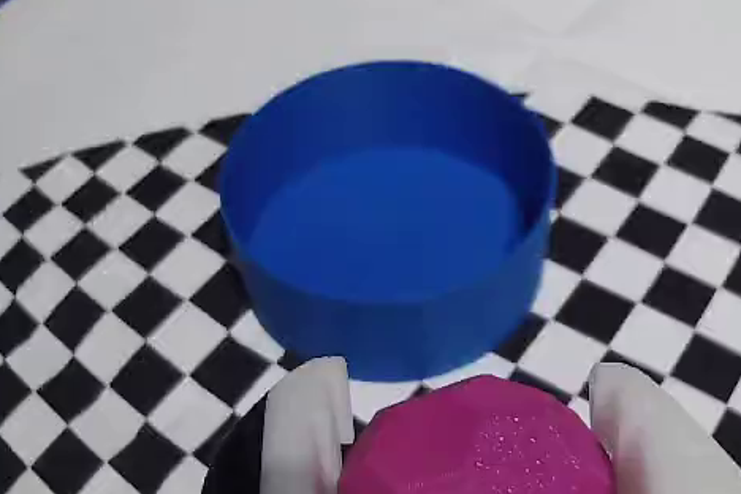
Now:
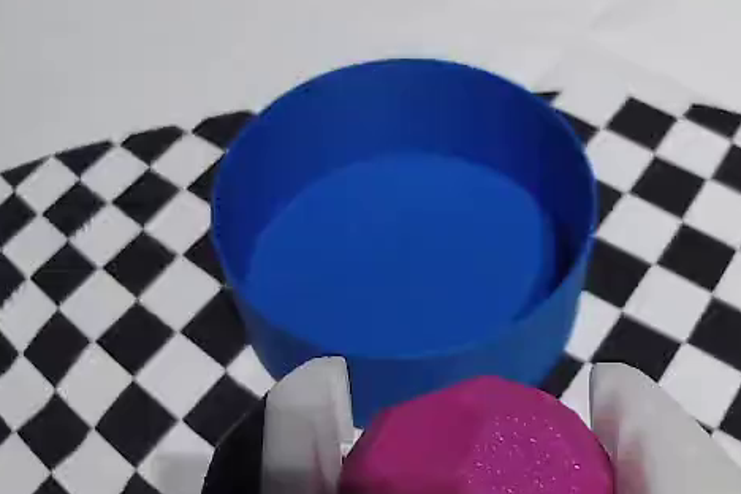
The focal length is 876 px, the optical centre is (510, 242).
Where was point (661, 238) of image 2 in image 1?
[618, 215]
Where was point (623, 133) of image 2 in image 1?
[585, 127]
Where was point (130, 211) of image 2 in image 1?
[142, 200]
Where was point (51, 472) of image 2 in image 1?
[68, 425]
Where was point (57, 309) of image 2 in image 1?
[75, 284]
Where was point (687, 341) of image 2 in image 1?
[641, 301]
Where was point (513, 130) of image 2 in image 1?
[484, 121]
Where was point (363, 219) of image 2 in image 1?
[352, 202]
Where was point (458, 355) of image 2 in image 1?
[432, 300]
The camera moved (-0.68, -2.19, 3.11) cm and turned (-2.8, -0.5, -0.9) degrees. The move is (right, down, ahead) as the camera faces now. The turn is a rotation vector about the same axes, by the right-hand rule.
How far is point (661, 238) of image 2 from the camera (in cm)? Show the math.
In image 1: (618, 215)
Lens distortion: small
With the camera's turn undone = (618, 215) rotated by (2.8, 0.5, 0.9) degrees = (627, 174)
Parallax in y = 174 - 238 = -64 px
Pixels from centre = 174 - 242 = -68 px
Depth = (focal length · move down - pixels from centre · move ahead) / parallax = (876 · (-2.19) - (-68) · 3.11) / (-64) = (-1918.44 - (-211.48)) / (-64) = -1706.96 / (-64) = 26.7 cm
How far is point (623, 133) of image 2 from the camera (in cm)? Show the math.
In image 1: (585, 127)
Lens distortion: small
With the camera's turn undone = (585, 127) rotated by (2.8, 0.5, 0.9) degrees = (595, 84)
Parallax in y = 84 - 133 = -49 px
Pixels from centre = 84 - 242 = -158 px
Depth = (focal length · move down - pixels from centre · move ahead) / parallax = (876 · (-2.19) - (-158) · 3.11) / (-49) = (-1918.44 - (-491.38)) / (-49) = -1427.06 / (-49) = 29.1 cm
